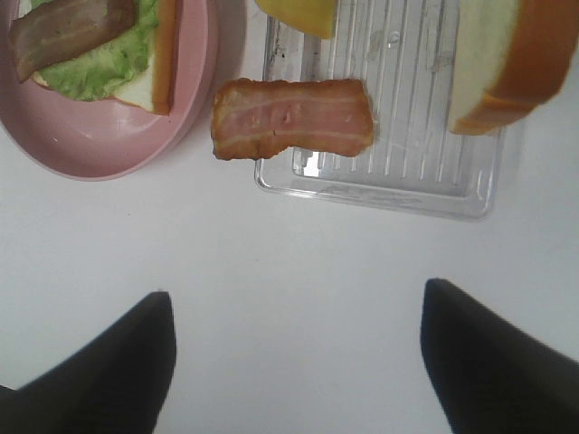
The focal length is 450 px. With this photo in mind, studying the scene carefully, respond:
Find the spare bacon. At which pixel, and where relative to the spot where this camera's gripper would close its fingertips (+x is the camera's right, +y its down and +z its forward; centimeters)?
(291,118), offset (0.1, -8.3, 16.8)

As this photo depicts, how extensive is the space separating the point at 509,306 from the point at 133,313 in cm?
25.0

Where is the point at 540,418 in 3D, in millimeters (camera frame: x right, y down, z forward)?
(38, 33, 68)

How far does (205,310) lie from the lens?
1.149ft

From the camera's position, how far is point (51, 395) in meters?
0.07

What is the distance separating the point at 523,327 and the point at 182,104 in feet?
0.90

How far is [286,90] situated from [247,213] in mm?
98

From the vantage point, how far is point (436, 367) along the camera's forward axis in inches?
4.34

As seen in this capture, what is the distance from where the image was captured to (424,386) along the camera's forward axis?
0.30m

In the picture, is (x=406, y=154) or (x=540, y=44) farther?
(x=406, y=154)

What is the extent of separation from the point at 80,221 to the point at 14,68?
0.441 ft

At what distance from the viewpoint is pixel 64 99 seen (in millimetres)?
371

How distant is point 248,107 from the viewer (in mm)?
247

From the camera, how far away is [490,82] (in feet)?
0.54

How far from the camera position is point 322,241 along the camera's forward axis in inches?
12.46

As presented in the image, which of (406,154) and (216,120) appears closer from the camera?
(216,120)

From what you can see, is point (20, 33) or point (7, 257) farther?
point (7, 257)

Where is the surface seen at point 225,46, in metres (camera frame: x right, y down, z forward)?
(-0.046, -0.111, 0.328)
